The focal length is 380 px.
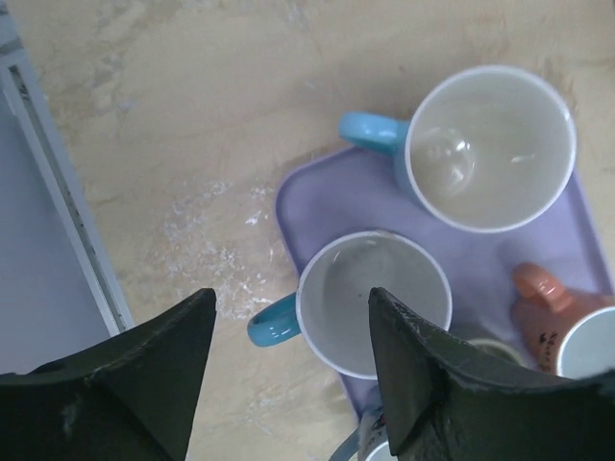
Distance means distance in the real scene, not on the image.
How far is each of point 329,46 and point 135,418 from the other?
0.282 m

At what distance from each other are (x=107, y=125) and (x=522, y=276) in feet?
1.091

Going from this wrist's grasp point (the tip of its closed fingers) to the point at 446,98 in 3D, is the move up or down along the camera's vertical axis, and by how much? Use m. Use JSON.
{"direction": "up", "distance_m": 0.097}

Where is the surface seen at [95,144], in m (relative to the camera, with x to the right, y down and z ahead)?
(-0.181, -0.074, 0.309)

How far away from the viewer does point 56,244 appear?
33.6 cm

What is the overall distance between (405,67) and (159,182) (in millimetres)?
217

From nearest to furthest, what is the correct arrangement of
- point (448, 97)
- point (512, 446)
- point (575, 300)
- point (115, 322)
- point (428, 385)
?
1. point (512, 446)
2. point (428, 385)
3. point (448, 97)
4. point (575, 300)
5. point (115, 322)

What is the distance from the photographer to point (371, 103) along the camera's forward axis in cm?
28.9

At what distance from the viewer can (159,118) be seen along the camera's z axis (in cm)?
30.3

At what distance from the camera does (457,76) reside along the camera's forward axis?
0.590 feet

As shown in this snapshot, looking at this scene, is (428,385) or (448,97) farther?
(448,97)

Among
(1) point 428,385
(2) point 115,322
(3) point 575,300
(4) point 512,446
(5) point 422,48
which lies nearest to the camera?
(4) point 512,446

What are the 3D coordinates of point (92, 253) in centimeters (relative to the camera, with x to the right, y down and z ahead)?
(-19.8, 1.7, 33.5)

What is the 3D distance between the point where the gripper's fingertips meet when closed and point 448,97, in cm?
13.5

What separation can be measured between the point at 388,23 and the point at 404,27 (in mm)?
12

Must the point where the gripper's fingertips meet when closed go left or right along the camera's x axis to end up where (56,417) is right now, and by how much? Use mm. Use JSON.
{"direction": "left", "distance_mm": 29}

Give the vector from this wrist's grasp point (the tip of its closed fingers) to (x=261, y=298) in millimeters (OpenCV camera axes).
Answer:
(-34, 29, 165)

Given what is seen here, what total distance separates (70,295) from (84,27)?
22.7 centimetres

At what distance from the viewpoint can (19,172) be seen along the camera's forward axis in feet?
1.077

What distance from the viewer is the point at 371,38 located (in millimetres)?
283

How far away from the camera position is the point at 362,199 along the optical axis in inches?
11.59

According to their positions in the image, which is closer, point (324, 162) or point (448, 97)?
point (448, 97)

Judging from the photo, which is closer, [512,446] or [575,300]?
[512,446]

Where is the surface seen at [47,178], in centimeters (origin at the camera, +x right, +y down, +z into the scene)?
(-24.0, -5.0, 33.5)

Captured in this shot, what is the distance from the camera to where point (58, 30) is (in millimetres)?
301

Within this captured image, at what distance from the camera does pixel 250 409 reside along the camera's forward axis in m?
0.325

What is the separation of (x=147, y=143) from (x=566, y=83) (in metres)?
0.329
